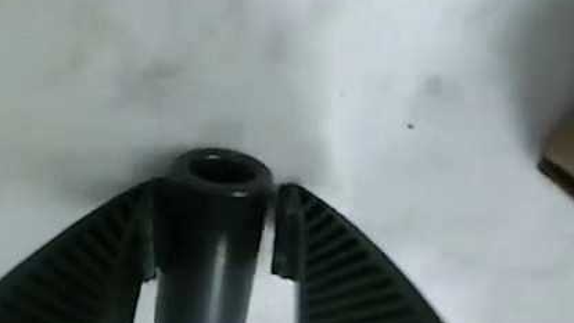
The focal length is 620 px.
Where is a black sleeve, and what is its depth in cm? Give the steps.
Position in the image: (207, 280)
Edge pixels: (153, 238), (256, 262)
Span in pixels = √((256 - 153)² + (262 - 238)²) = 106 px
True span ≈ 2.1 cm
Distance = focal length · true span / span in pixels = 620 · 2.1 / 106 = 12.3 cm
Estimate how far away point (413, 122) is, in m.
0.130
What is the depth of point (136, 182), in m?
0.135
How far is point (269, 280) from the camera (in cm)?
14.6
